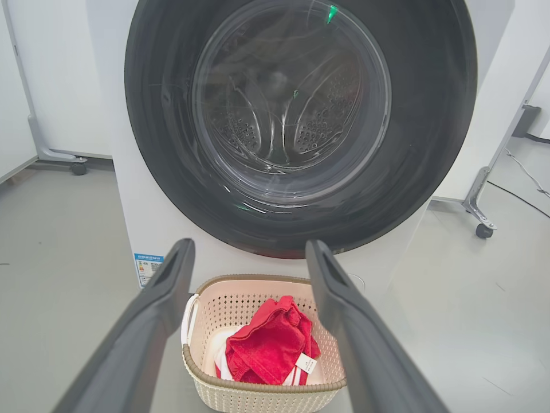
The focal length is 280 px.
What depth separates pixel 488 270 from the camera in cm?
93.0

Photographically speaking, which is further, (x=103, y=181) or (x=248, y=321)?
(x=103, y=181)

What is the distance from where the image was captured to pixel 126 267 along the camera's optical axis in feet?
2.362

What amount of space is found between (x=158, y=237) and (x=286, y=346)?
1.061ft

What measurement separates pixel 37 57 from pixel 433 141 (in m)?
1.251

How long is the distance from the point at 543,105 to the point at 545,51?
2.513m

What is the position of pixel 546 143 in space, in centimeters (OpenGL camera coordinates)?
(271.4, 63.5, -286.5)

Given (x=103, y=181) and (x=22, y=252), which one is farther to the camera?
(x=103, y=181)

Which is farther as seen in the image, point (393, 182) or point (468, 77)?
point (393, 182)

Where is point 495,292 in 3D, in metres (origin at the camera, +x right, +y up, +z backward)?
(0.660, -0.257, -0.841)

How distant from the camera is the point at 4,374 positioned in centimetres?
44.3

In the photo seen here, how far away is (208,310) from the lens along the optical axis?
1.763 ft

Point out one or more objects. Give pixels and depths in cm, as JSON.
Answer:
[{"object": "castered frame leg", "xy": [478, 223], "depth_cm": 120.2}]

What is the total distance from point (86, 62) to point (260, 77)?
0.852m

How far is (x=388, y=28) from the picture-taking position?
364 mm

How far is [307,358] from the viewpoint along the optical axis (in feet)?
1.518

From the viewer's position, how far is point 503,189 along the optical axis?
1.586m

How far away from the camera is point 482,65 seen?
409mm
